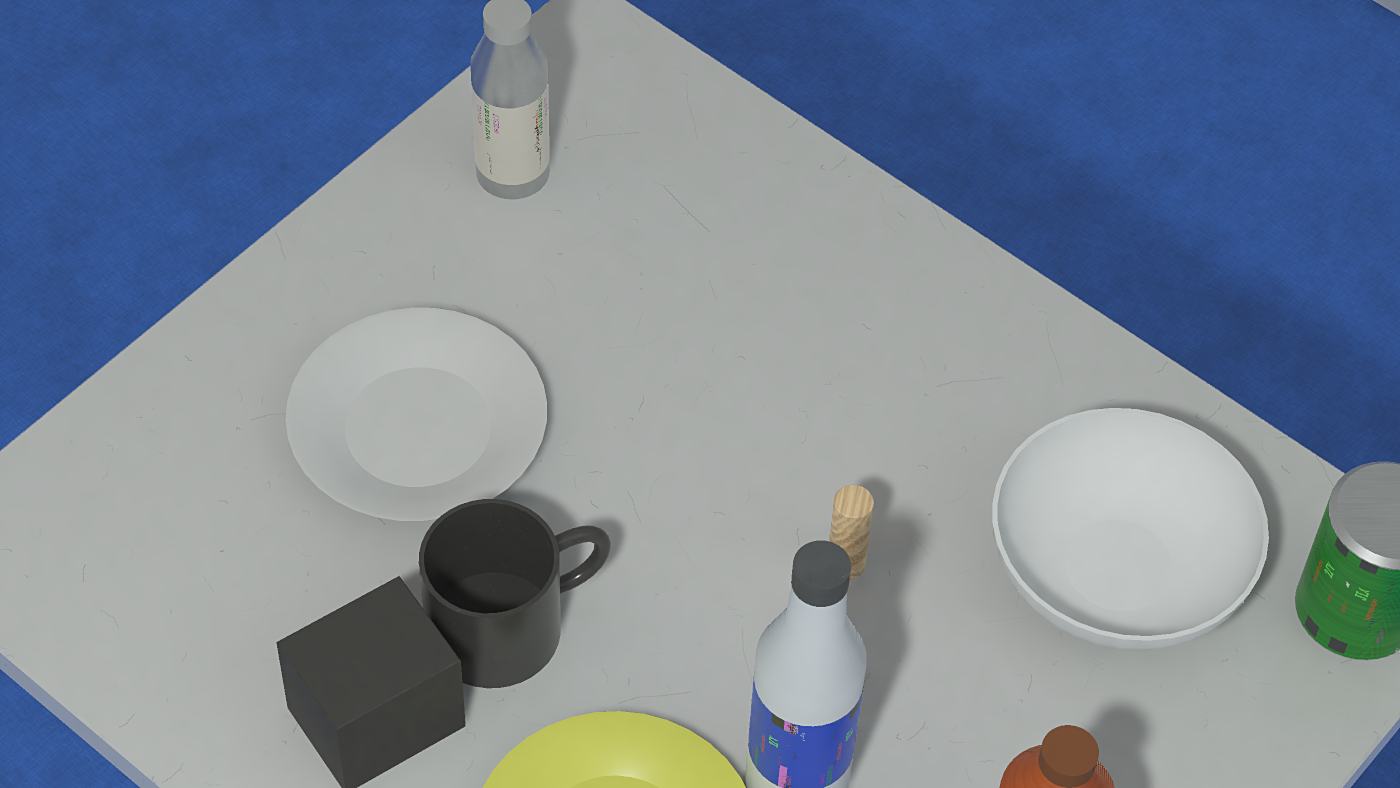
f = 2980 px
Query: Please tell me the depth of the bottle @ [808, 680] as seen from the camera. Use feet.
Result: 5.2 ft
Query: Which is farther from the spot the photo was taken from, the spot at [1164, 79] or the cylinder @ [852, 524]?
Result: the spot at [1164, 79]
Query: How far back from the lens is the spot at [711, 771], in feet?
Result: 5.6 ft
